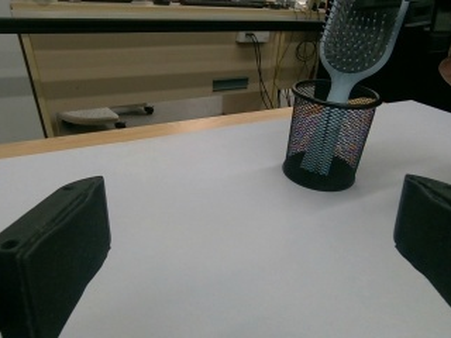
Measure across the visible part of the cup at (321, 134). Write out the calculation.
Physical size ≈ 7.5 cm
Endpoints: (290, 129), (364, 142)
Size in pixels = √((364 - 290)² + (142 - 129)²) = 75 px
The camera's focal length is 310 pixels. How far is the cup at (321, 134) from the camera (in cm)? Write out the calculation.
Depth = focal length × physical size / size in pixels = 310 × 7.5 / 75 = 31.0 cm
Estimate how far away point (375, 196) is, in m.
0.323
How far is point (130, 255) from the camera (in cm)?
23.7
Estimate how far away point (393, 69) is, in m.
1.110
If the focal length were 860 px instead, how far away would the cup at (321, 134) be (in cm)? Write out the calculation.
Depth = focal length × physical size / size in pixels = 860 × 7.5 / 75 = 86.0 cm
